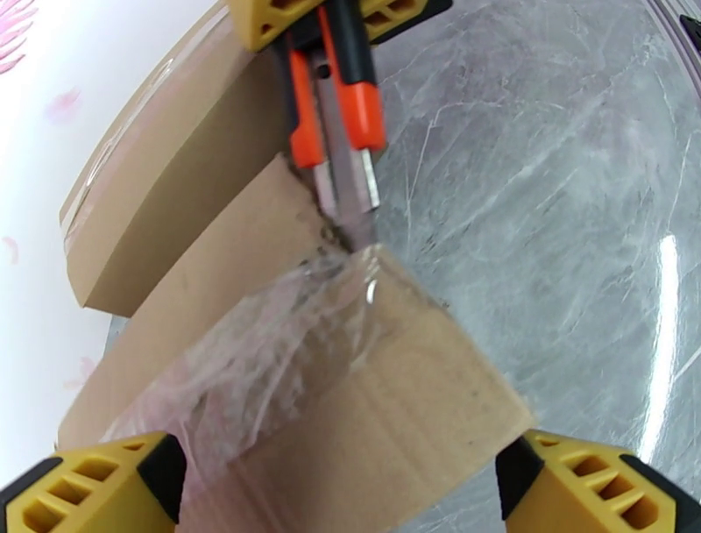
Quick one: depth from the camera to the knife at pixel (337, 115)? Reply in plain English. The knife at pixel (337, 115) has a depth from the camera of 108 mm.
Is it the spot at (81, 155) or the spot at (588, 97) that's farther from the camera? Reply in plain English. Between the spot at (81, 155) and the spot at (588, 97), the more distant from the lens is the spot at (81, 155).
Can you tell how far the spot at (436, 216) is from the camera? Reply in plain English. The z-distance from the camera to the spot at (436, 216) is 278 mm.
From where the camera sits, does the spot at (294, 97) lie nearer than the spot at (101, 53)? yes
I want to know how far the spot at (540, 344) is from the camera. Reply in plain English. The spot at (540, 344) has a depth from the camera of 216 mm.
